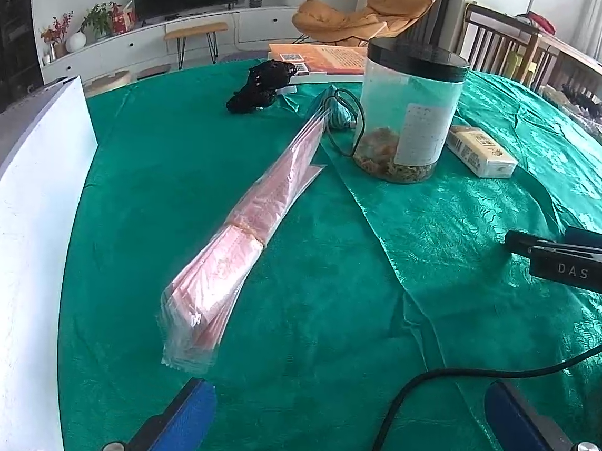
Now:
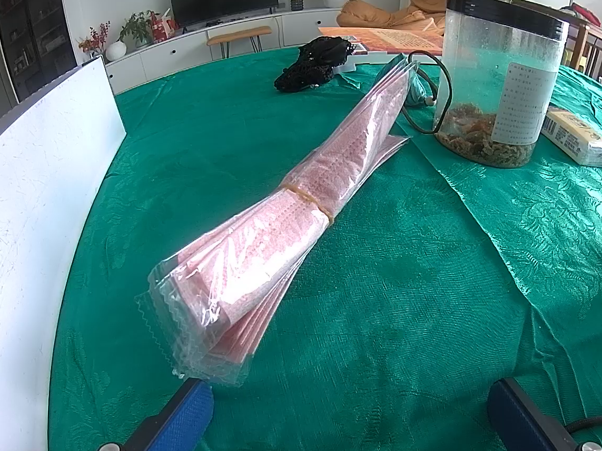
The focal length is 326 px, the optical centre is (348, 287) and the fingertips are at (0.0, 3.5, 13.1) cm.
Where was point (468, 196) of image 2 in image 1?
[369, 209]
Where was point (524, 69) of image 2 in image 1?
[421, 109]
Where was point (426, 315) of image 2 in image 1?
[327, 296]
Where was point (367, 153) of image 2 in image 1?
[289, 193]
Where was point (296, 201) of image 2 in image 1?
[239, 234]
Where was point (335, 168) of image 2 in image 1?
[266, 206]
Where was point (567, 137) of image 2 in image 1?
[470, 154]
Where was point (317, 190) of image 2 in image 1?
[254, 224]
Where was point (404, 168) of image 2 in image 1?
[322, 187]
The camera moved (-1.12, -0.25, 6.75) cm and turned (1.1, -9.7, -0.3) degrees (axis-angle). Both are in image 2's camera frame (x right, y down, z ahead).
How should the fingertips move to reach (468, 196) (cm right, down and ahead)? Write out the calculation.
In image 1: (369, 209)
Lens distortion: too large to triangulate
Depth by eye ≈ 17.6 cm
Right of the camera ≈ 7.0 cm
Down from the camera ≈ -5.3 cm
From the fingertips = (right, down, depth) - fingertips = (7.0, -5.3, 17.6) - (0.0, 3.5, 13.1) = (7.0, -8.8, 4.5) cm
Between the fingers? no
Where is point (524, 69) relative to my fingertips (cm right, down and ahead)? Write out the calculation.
In image 1: (421, 109)
Lens distortion: too large to triangulate
Depth by eye ≈ 13.8 cm
Right of the camera ≈ 10.3 cm
Down from the camera ≈ -12.8 cm
From the fingertips = (right, down, depth) - fingertips = (10.3, -12.8, 13.8) - (0.0, 3.5, 13.1) = (10.3, -16.3, 0.7) cm
Between the fingers? no
